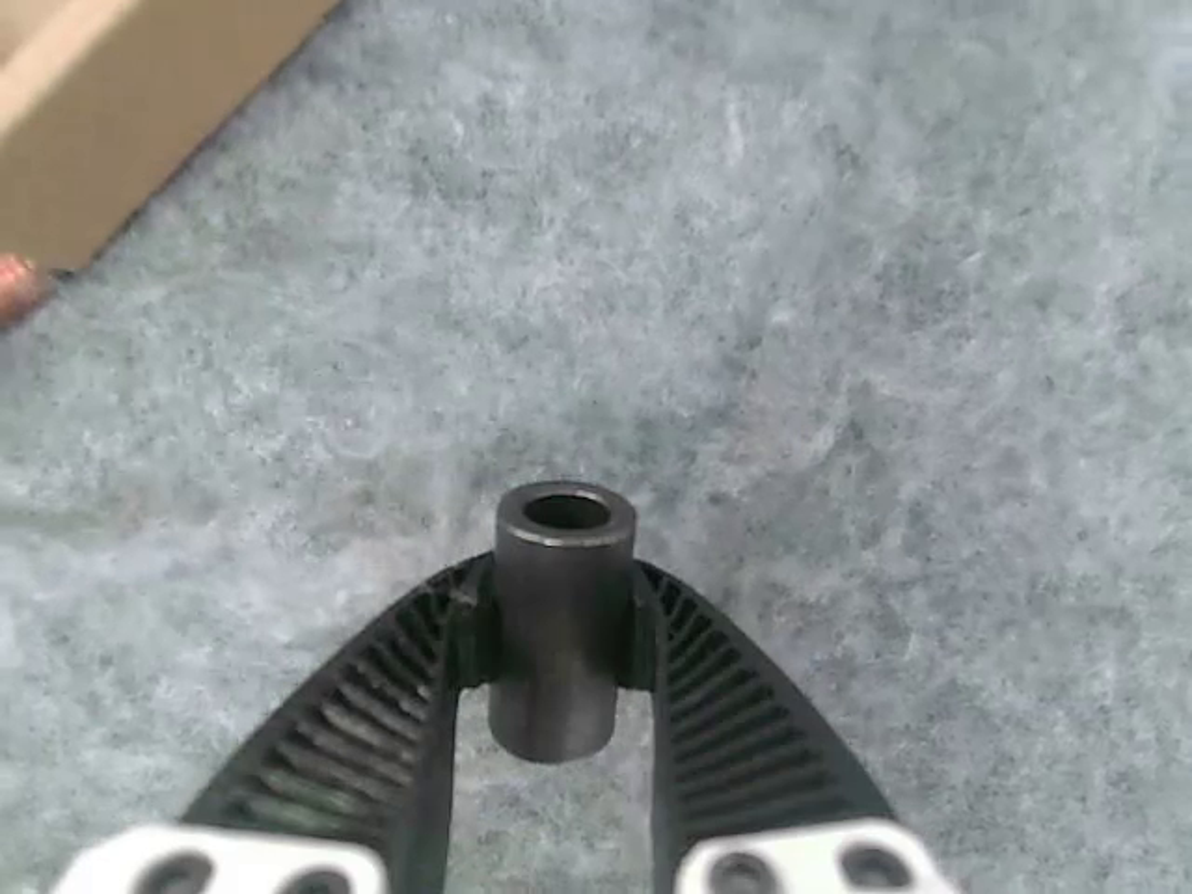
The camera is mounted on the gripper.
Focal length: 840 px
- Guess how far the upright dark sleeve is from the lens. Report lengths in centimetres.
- That's 11.0 cm.
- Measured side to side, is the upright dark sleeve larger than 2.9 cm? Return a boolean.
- false
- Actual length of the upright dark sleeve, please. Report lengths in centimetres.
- About 4.1 cm, I think.
